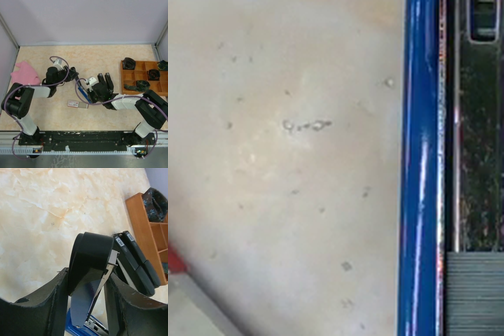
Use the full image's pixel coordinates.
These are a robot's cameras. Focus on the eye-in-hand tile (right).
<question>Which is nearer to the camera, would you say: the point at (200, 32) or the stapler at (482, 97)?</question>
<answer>the stapler at (482, 97)</answer>
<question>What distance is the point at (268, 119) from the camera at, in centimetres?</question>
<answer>18.8 centimetres</answer>
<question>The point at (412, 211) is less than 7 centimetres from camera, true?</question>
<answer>no</answer>
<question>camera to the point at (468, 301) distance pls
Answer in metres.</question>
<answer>0.126 metres</answer>
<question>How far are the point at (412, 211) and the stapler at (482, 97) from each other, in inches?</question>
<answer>1.0 inches</answer>
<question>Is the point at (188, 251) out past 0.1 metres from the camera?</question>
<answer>yes</answer>
